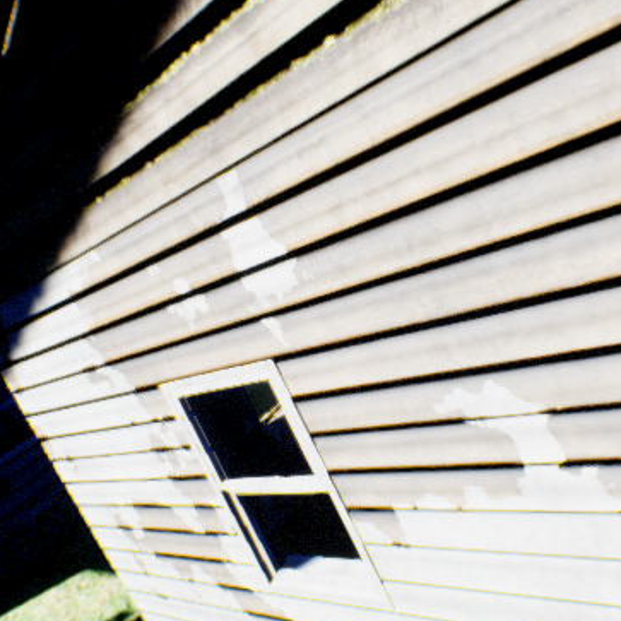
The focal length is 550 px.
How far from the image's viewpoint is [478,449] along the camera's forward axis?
237cm

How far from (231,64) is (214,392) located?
14.4ft

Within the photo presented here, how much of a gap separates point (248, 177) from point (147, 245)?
882 millimetres

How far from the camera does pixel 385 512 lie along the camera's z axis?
112 inches

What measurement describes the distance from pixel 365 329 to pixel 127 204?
1505 millimetres

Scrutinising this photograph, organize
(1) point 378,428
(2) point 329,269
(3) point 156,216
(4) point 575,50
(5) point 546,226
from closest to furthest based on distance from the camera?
(4) point 575,50
(5) point 546,226
(2) point 329,269
(1) point 378,428
(3) point 156,216

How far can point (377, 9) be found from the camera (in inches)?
72.4

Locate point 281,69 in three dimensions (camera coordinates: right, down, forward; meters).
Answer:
(-0.11, -0.96, 2.14)

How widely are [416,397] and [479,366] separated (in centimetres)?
36

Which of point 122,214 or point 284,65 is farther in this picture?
point 122,214

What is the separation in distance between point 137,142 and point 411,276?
1557 millimetres

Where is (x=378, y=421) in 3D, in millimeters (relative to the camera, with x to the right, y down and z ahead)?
(329, 526, 2619)

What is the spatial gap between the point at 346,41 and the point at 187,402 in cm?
238

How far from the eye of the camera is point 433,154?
1942 mm

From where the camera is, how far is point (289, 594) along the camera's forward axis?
12.1ft

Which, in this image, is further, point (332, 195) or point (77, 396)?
point (77, 396)

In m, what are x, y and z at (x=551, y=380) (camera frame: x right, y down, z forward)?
(0.91, 0.26, 2.05)

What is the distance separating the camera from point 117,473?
4.35 meters

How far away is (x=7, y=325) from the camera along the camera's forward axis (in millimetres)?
4367

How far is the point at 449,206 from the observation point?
6.53 feet

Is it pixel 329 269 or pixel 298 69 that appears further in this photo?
pixel 329 269

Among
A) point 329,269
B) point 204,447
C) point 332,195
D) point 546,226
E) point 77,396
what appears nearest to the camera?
point 546,226

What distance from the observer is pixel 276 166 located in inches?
92.2
